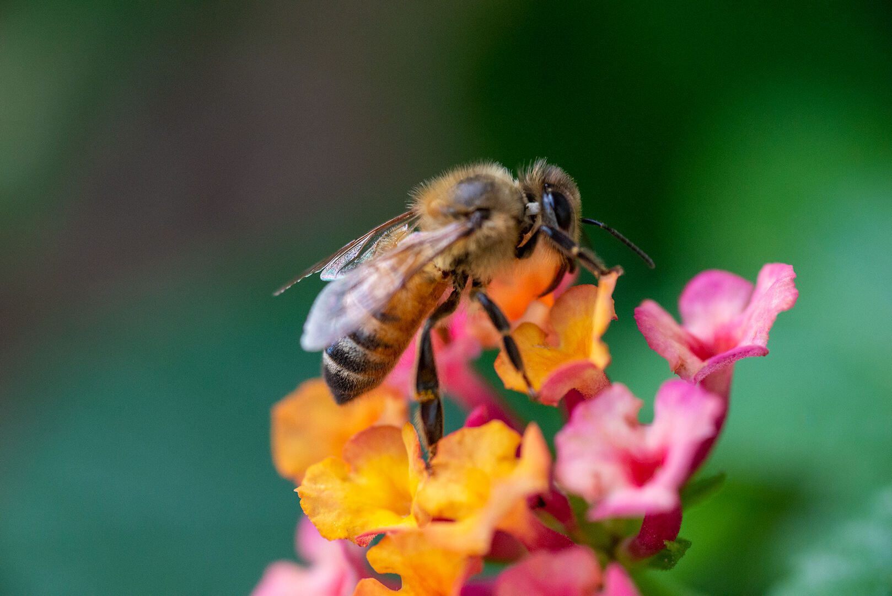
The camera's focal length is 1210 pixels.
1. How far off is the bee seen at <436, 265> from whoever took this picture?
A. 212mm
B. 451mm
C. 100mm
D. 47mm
D.
